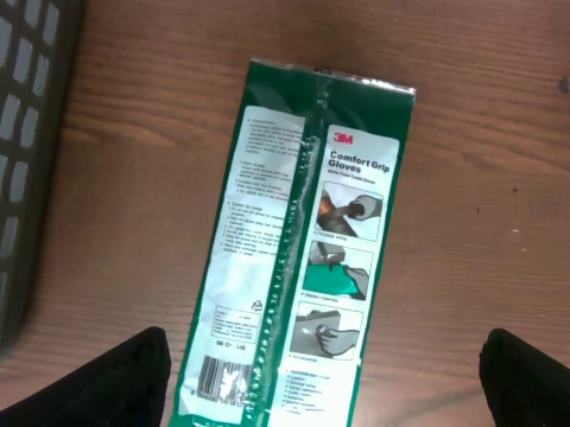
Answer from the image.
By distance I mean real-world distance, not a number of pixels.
* **est. distance the spot at pixel (102, 24) to the spot at pixel (296, 71):** 16.5 centimeters
* **the spot at pixel (190, 52) z-depth:** 33.1 centimeters
* **the spot at pixel (296, 71) distance from viewpoint:** 32.7 centimeters
